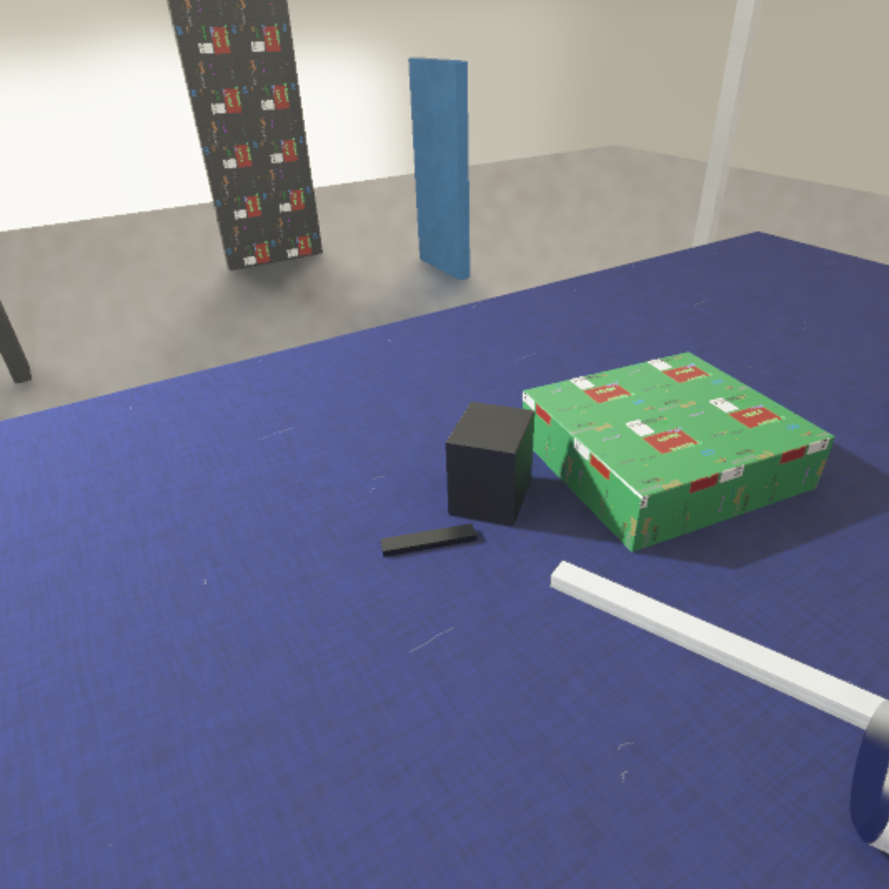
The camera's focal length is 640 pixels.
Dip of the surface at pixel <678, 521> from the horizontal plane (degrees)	90 deg
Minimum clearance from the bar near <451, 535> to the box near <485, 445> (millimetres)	10 millimetres
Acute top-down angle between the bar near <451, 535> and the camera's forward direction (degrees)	79 deg
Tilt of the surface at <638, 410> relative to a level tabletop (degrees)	0 deg
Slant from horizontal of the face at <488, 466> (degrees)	90 deg
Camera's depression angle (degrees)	33 deg
